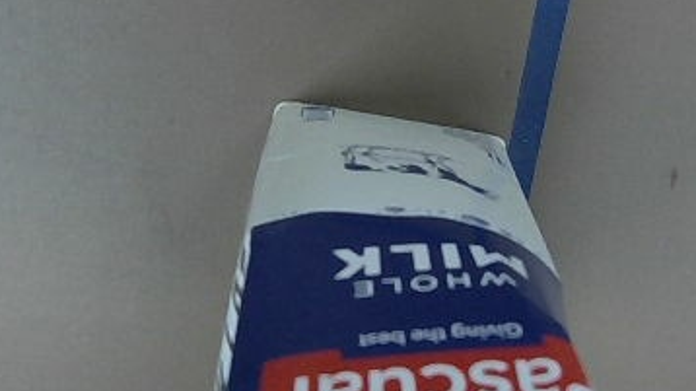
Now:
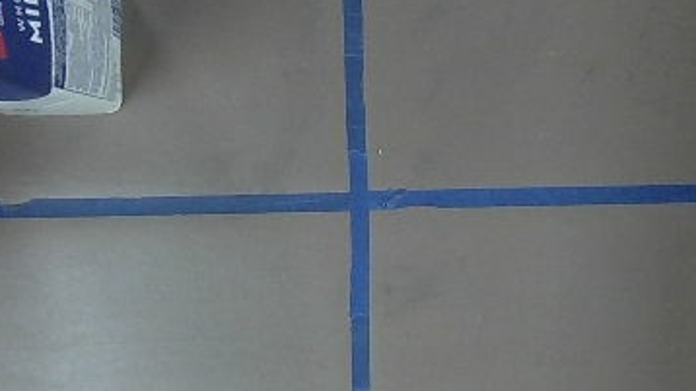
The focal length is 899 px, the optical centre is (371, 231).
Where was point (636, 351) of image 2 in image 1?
[247, 162]
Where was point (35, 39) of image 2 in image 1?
out of view
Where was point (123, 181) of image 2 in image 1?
out of view
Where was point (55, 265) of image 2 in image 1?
out of view
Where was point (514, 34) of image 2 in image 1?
out of view
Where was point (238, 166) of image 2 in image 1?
out of view
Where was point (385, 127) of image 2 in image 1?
out of view
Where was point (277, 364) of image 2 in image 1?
out of view
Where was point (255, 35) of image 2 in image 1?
out of view
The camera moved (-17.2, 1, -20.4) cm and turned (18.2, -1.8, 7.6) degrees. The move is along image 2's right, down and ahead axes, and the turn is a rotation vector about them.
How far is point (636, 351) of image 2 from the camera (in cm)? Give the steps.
Same point in image 1: (247, 162)
Lens distortion: small
With the camera's turn undone = (247, 162) rotated by (-18.2, 1.8, -7.6) degrees = (284, 467)
Parallax in x = 284 - 636 = -352 px
Pixels from centre = 284 - 371 = -87 px
Depth = (focal length · move right - pixels from centre · move ahead) / parallax = (899 · (-17.2) - (-87) · (-20.4)) / (-352) = (-15462.8 - 1774.8) / (-352) = -17237.6 / (-352) = 49.0 cm
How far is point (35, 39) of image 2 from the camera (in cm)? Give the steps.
Same point in image 1: out of view, so can't triangulate
Depth by eye ≈ 35.4 cm
